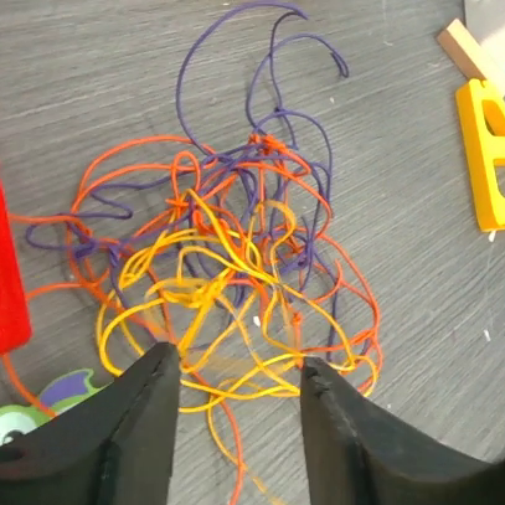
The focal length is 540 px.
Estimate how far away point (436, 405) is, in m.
0.331
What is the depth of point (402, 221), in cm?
36.3
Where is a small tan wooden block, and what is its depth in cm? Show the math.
Pixel: (473, 61)
Opposite edges: (446, 28), (500, 93)
Size in the image = sqrt((500 - 446)^2 + (93 - 28)^2) = 85 px
Actual size: about 7.0 cm
Distance = focal length * actual size / size in the image = 540 * 7.0 / 85 = 44.5 cm
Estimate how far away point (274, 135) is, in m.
0.328
